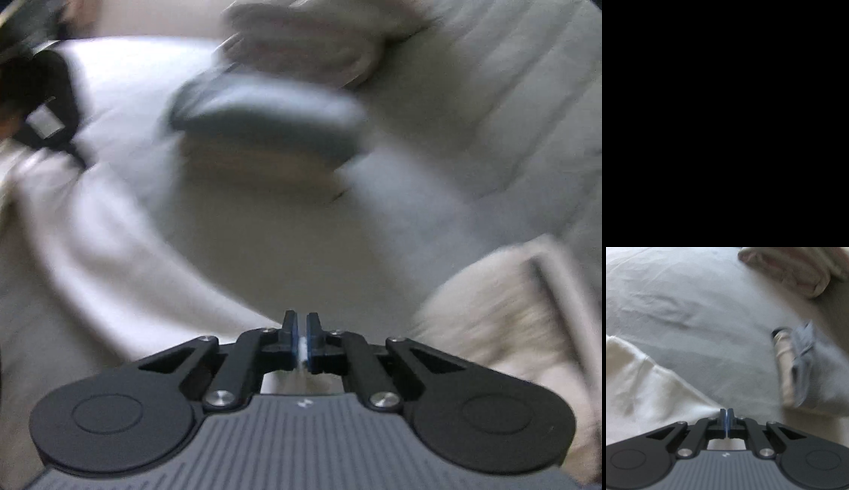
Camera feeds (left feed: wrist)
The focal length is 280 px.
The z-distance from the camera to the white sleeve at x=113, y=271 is 14.8 centimeters.
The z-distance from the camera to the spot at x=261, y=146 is 25.5 centimeters.
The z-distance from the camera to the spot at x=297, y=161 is 27.4 centimeters.
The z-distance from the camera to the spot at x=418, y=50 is 63.7 centimeters.
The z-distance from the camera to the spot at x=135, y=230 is 17.4 centimeters.
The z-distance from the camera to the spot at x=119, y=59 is 59.8 centimeters.
